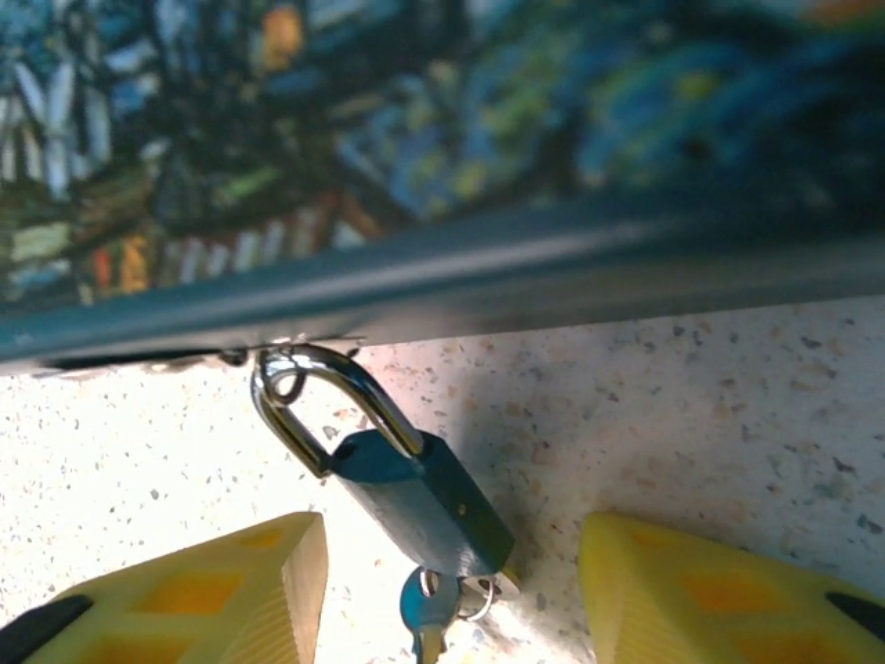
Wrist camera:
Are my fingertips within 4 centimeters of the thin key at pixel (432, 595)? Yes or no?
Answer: Yes
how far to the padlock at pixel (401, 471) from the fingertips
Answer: That's about 2.1 centimeters.
